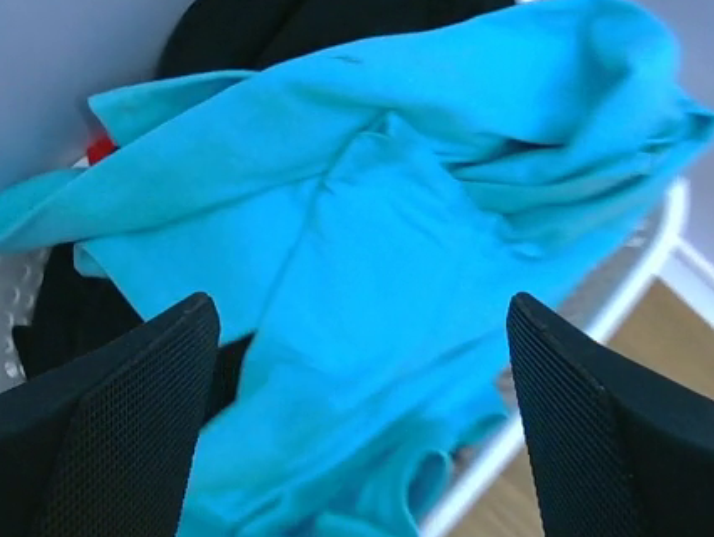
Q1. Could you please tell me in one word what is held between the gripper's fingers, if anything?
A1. Nothing

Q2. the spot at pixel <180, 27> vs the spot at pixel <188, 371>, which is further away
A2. The spot at pixel <180, 27>.

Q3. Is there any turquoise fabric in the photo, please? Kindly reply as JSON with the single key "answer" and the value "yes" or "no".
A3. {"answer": "yes"}

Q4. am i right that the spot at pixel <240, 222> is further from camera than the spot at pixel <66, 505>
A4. Yes.

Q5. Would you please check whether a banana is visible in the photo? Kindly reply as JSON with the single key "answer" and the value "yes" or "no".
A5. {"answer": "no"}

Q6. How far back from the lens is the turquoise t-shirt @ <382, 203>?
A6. 28.6 centimetres.

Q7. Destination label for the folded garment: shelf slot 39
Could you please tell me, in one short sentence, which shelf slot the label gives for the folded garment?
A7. The label gives shelf slot 39.

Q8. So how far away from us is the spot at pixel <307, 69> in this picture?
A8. 24.6 centimetres.

